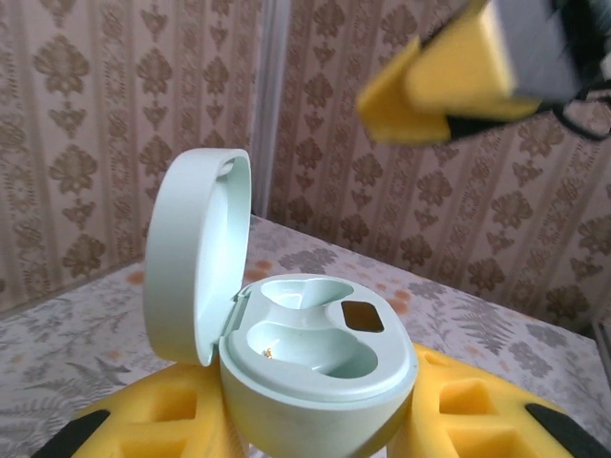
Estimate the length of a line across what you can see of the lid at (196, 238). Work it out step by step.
Actual size ~ 3.7 cm
Edges: (183, 361), (207, 149)
Apparent size = sqrt((207 - 183)**2 + (361 - 149)**2) = 213 px
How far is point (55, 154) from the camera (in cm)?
48.8
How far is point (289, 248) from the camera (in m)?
0.745
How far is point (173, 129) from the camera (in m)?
0.646
